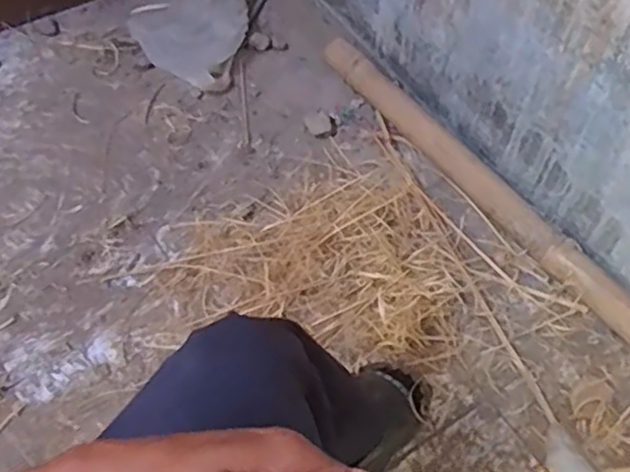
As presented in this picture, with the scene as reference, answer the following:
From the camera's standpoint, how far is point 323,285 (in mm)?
1119

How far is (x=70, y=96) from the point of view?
4.881 feet

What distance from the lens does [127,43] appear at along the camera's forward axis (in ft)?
5.06

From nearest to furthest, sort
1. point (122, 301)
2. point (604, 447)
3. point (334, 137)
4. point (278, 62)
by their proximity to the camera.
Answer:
1. point (604, 447)
2. point (122, 301)
3. point (334, 137)
4. point (278, 62)

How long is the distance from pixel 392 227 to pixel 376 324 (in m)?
0.19

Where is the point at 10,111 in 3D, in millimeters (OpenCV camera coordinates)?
(-646, -264, 1471)

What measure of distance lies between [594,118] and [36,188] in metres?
1.01

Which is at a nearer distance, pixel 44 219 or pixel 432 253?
pixel 432 253

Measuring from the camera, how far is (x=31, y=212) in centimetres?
130.3

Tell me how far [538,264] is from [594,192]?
161mm

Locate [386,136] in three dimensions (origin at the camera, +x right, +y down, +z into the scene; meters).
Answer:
(0.143, -0.200, 1.368)

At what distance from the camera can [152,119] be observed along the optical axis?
1.42 m

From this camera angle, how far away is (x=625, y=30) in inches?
35.73

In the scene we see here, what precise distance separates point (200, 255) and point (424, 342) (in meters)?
0.40

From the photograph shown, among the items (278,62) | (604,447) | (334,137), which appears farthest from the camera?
(278,62)

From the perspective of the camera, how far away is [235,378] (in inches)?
21.61

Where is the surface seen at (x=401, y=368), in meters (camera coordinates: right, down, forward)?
(0.137, 0.210, 1.080)

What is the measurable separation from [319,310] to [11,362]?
50.1 centimetres

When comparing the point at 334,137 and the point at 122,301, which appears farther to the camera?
the point at 334,137

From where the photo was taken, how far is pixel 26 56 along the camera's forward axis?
5.082ft

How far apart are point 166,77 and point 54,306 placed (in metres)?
0.56

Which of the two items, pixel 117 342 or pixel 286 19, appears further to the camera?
pixel 286 19

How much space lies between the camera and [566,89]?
104.3 centimetres
